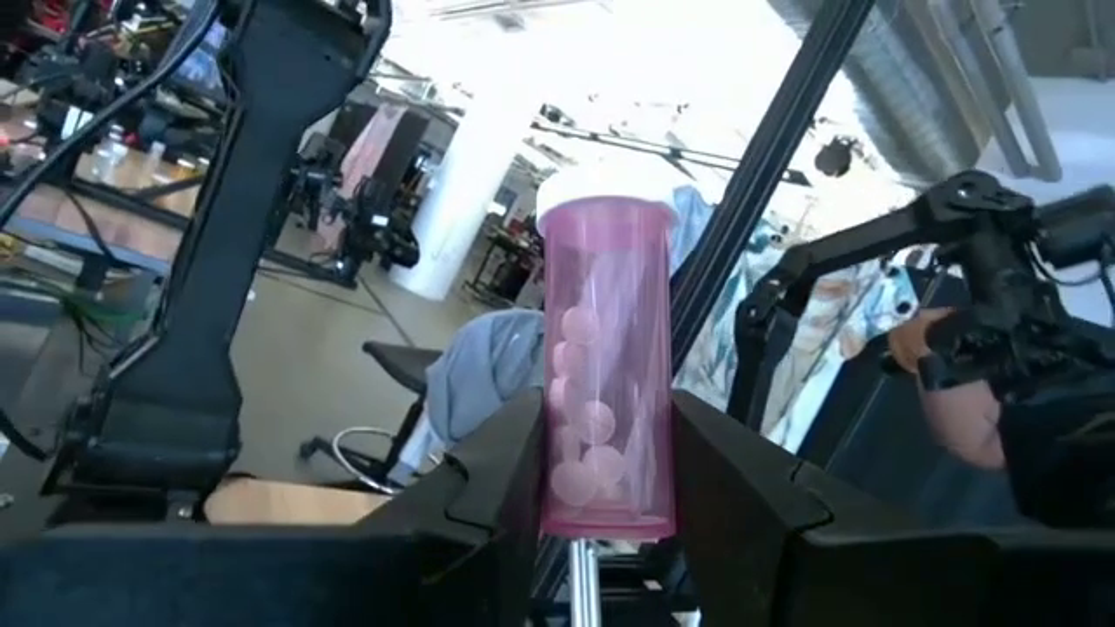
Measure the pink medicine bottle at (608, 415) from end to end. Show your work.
True span ≈ 5.8 cm
Edge pixels: (608, 194), (608, 539)
Span in pixels = 539 - 194 = 345 px
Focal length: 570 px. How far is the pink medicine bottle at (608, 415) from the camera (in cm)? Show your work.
Distance = focal length × true span / span in pixels = 570 × 5.8 / 345 = 9.6 cm
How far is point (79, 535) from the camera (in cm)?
3.4
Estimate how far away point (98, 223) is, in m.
1.15
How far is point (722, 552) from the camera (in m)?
0.08
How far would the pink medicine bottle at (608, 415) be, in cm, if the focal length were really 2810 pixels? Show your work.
Distance = focal length × true span / span in pixels = 2810 × 5.8 / 345 = 47.2 cm
